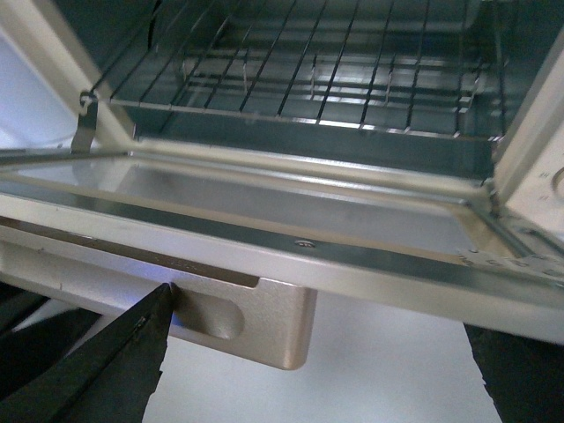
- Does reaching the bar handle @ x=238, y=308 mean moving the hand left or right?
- left
